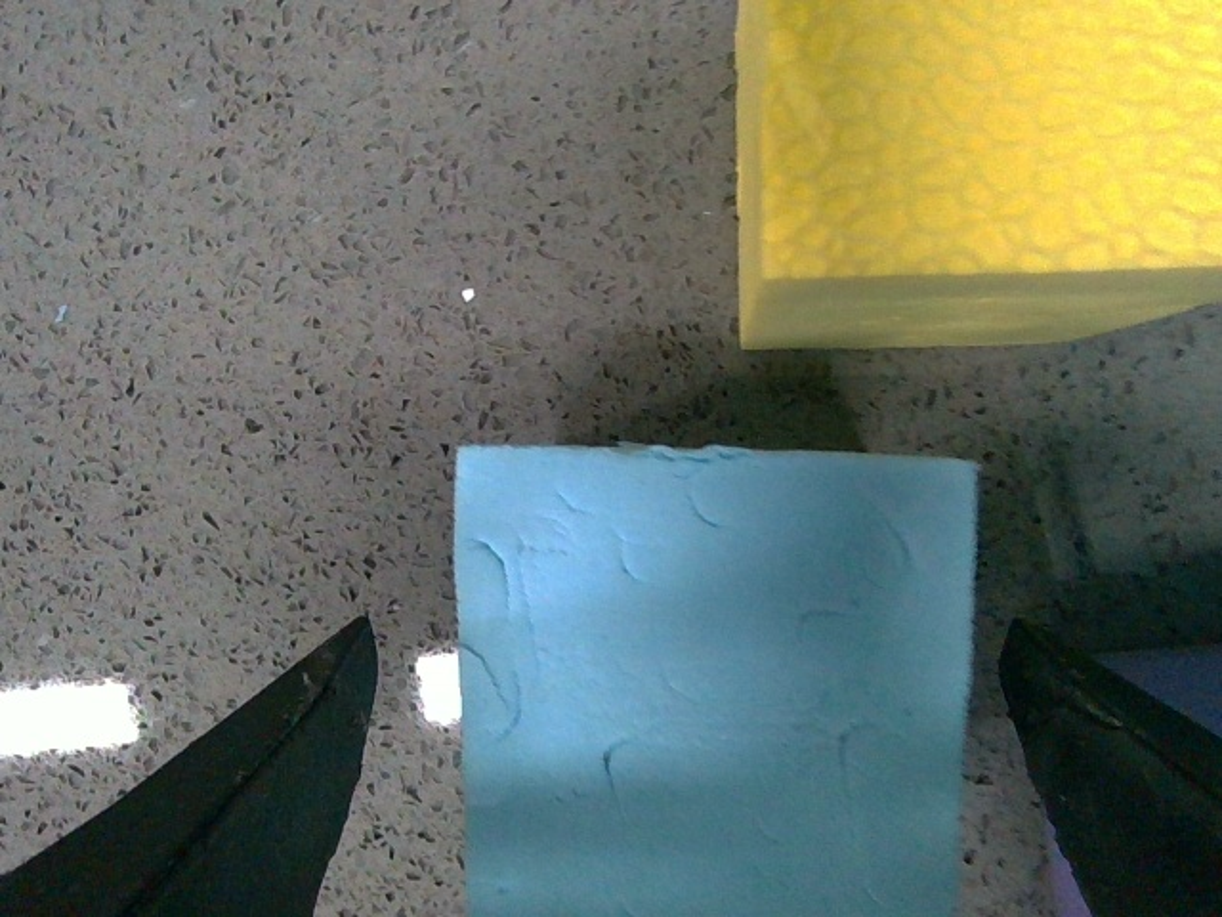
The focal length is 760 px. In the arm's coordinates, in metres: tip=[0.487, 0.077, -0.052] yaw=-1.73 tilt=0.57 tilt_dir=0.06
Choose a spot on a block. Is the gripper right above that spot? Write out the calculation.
Block: pixel (715, 640)
Spot straight below the gripper: (671, 638)
Gap right in the picture: about 0.006 m
Gap up in the picture: about 0.003 m
Picture right, in the arm's axes = (cos(yaw), sin(yaw)) = (cos(-1.73), sin(-1.73)) = (-0.159, -0.987)
Picture up, in the arm's axes = (-sin(yaw), cos(yaw)) = (0.987, -0.159)
Move = gap right * picture right + gap up * picture up = 0.006 * (-0.159, -0.987) + 0.003 * (0.987, -0.159) = (0.002, -0.006) m
New position = tip + move = (0.487, 0.077) + (0.002, -0.006) = (0.489, 0.071) m
Length of the move = sqrt(0.002^2 + (-0.006)^2) = 0.006 m
Lined up (within 0.02 m)? 0.006 < 0.02, so yes
